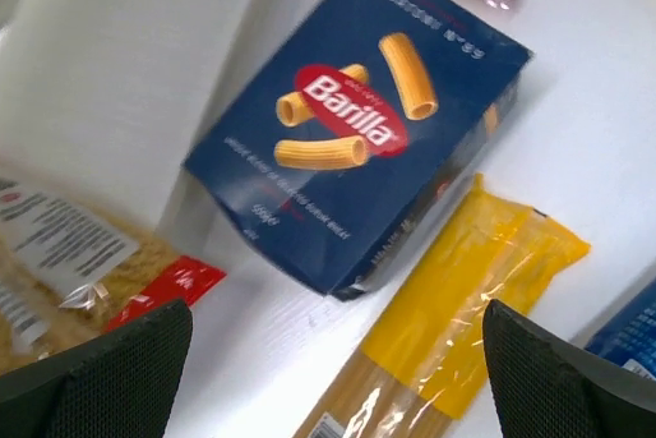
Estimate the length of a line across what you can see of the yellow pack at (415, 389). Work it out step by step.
Physical size ≈ 7.8 cm
Endpoints: (357, 347), (456, 419)
Apparent size = √((456 - 357)² + (419 - 347)²) = 122 px
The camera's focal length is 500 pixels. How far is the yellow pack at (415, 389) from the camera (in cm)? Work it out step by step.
Depth = focal length · physical size / apparent size = 500 · 7.8 / 122 = 32.0 cm
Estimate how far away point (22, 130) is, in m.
0.372
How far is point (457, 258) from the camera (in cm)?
33.2
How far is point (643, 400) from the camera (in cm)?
7.6
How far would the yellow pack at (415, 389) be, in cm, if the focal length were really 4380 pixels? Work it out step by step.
Depth = focal length · physical size / apparent size = 4380 · 7.8 / 122 = 280.0 cm
